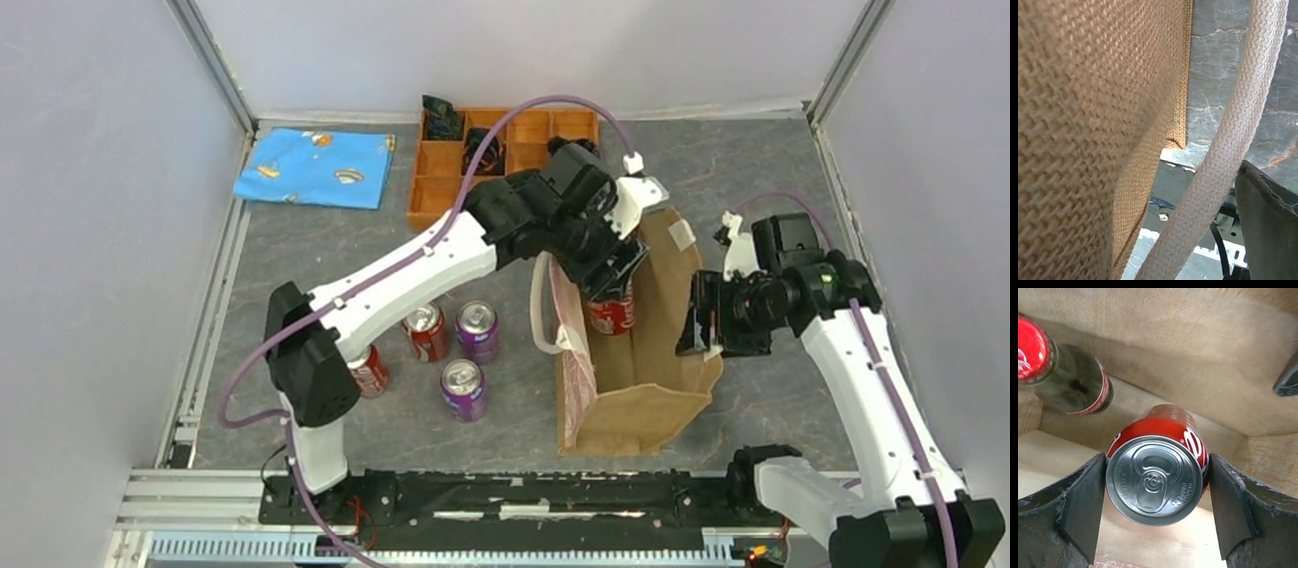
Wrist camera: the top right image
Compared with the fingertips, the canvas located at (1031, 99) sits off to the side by 1.0 in left.
